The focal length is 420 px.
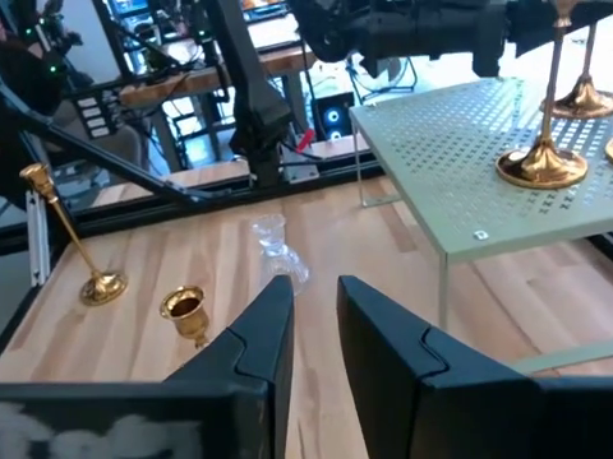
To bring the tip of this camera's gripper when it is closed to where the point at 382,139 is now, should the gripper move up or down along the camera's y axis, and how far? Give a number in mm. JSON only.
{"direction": "up", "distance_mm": 117}

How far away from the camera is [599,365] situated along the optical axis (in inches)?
14.58

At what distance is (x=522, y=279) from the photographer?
464 millimetres

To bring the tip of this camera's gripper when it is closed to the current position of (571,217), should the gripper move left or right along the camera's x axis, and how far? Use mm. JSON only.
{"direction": "right", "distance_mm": 183}

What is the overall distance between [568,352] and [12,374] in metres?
0.589

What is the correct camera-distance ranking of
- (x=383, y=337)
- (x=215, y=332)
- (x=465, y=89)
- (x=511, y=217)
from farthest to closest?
(x=465, y=89), (x=215, y=332), (x=511, y=217), (x=383, y=337)

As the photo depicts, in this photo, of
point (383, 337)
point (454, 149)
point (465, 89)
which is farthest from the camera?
point (465, 89)

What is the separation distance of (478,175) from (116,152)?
5.704ft

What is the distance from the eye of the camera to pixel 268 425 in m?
0.054

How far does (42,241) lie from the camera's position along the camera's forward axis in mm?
632

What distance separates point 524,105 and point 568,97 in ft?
0.195

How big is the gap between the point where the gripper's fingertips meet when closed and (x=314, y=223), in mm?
511

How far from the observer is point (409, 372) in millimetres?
65

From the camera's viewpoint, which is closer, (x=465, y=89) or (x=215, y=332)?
(x=215, y=332)

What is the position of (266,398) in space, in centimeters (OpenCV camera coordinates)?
(-0.5, 2.1, 5.2)

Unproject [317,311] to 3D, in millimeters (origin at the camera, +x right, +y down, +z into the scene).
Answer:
(12, 93, 474)

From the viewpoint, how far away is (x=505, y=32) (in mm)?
338

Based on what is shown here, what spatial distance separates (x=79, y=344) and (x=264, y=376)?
0.520 meters

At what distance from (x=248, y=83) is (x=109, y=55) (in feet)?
4.792

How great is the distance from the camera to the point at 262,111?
60.2 centimetres

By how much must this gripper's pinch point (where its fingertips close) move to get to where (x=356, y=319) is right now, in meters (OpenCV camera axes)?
(0.006, 0.001, -0.021)

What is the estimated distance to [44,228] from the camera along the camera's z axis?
0.639 m

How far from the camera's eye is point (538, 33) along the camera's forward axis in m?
0.361

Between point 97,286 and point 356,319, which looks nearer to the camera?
point 356,319

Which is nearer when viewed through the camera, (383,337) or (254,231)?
(383,337)

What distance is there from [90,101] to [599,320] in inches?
71.00

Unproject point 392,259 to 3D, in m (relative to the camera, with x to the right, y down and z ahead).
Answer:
(0.107, 0.037, 0.527)
